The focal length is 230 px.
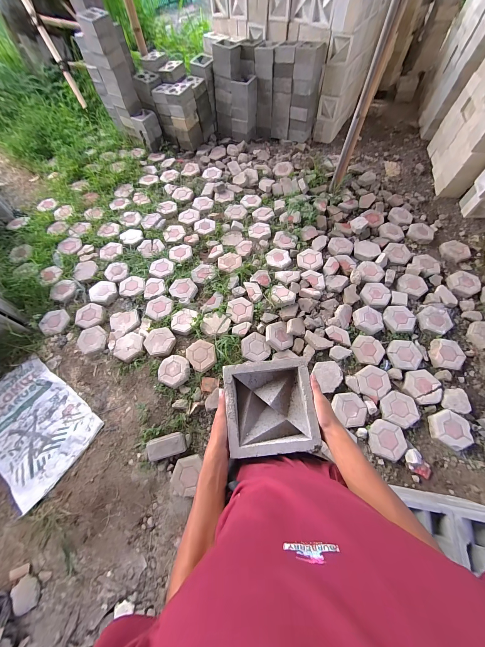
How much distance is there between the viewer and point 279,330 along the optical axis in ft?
5.361

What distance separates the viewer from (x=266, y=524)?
0.814ft

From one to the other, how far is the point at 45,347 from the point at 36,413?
0.460 m

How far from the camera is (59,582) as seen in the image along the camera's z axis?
1.105m

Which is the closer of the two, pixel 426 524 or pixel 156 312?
pixel 426 524

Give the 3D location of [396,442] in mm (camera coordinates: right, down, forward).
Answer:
(919, 705, 1359)

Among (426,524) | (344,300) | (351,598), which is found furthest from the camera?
(344,300)

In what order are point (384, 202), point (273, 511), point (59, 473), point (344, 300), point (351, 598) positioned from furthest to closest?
point (384, 202) → point (344, 300) → point (59, 473) → point (273, 511) → point (351, 598)

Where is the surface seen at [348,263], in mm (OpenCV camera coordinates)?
(861, -489, 1851)

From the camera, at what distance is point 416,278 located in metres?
1.770

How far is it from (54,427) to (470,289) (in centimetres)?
301.5

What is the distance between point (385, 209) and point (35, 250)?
3.192m

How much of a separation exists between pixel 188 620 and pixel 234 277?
176.3 centimetres

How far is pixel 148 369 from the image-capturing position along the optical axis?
1.529 meters

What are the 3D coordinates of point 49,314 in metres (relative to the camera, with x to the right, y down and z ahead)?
(-1.430, -0.070, 1.697)

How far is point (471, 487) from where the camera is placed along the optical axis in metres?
1.279

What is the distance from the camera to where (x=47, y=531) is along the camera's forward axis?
116.4 centimetres

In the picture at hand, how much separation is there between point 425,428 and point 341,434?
137.9cm

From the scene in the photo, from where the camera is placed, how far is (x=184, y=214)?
2.201 m

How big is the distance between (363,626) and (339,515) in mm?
108

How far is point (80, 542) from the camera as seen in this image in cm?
116.9

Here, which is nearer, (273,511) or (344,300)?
(273,511)

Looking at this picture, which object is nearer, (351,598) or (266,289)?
(351,598)
